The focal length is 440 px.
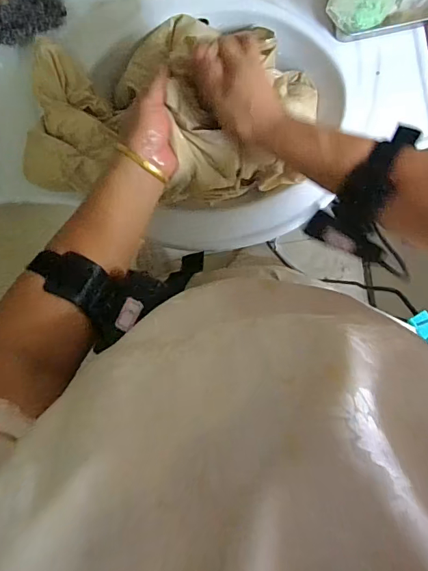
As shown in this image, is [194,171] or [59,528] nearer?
[59,528]

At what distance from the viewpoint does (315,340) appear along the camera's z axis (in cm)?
26.2

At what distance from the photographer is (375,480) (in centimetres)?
18.1

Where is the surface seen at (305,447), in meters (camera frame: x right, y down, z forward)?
(0.037, 0.062, 0.196)

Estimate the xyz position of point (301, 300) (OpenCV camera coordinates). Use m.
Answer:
(0.067, 0.007, 0.344)

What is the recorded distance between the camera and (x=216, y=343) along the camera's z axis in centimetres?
27.6

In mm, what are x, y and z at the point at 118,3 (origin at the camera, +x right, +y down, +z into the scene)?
(-129, -381, 518)

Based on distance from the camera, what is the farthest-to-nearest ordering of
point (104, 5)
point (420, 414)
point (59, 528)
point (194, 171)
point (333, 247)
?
point (104, 5) → point (194, 171) → point (333, 247) → point (420, 414) → point (59, 528)

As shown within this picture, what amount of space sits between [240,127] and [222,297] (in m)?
0.15

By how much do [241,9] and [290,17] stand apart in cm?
7.1

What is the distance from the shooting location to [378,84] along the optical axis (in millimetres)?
546

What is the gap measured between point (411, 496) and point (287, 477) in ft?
0.15

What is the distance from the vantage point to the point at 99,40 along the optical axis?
52.7 cm

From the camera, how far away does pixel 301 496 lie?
7.17 inches

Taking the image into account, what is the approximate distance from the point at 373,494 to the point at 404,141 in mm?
274

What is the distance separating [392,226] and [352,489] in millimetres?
239

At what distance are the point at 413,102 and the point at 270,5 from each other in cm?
23.5

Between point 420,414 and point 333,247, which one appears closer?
point 420,414

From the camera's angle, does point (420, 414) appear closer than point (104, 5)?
Yes

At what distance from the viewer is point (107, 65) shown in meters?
0.55

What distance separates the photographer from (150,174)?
39.2 cm

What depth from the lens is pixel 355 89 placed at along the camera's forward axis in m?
0.55

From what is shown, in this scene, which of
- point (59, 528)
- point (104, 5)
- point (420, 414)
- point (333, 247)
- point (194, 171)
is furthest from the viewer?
point (104, 5)
